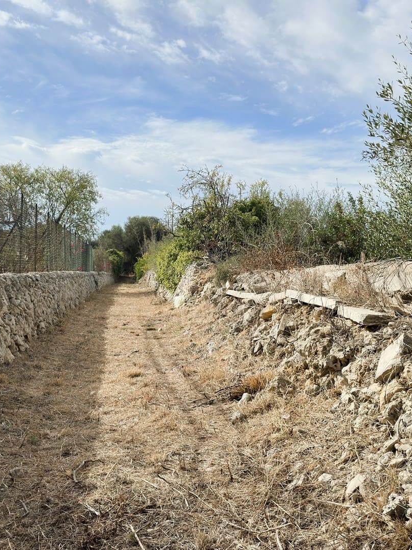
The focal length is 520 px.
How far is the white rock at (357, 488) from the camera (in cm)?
348.6
